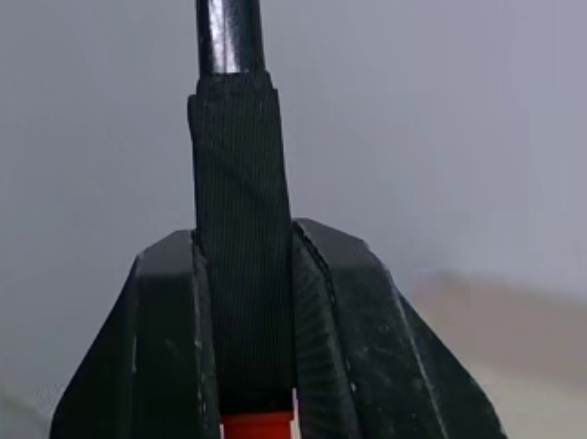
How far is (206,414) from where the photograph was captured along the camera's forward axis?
63 mm

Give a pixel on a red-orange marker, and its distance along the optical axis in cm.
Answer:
(226,20), 10.0 cm

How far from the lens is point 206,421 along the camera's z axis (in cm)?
6.3

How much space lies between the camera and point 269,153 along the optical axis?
0.095 meters

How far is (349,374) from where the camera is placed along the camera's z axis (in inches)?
2.70

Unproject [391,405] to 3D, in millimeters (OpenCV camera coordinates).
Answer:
(8, 16, 66)

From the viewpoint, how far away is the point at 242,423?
8.9 centimetres

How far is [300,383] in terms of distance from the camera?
0.283 feet

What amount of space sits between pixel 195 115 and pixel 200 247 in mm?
18

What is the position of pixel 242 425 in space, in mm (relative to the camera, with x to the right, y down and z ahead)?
(-6, 25, 89)

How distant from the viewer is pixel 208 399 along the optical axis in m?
0.065

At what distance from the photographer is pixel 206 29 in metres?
0.100
